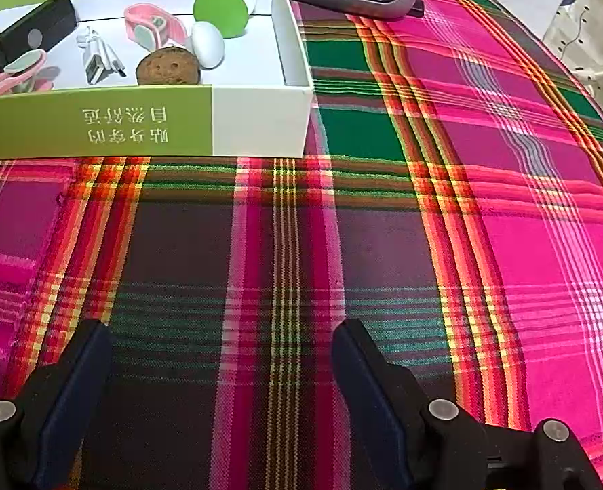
What is the depth value of the point at (507,398)? A rough figure will do.
Answer:
about 13 centimeters
What is the distance between the camera and the point at (476,178)? A rough figure will do.
Answer:
about 19 centimeters
how far away is the point at (507,398) from the point at (140,68)
A rough figure will do.
Answer:
about 20 centimeters
What's nearer the camera in this picture, the point at (62,371) or the point at (363,162)?
Answer:
the point at (62,371)
Please compare the point at (131,435) and the point at (140,68) and say which is nearer to the camera.
Answer:
the point at (131,435)
Let me know the depth of the point at (172,214). A rough figure will do.
Answer:
about 15 centimeters
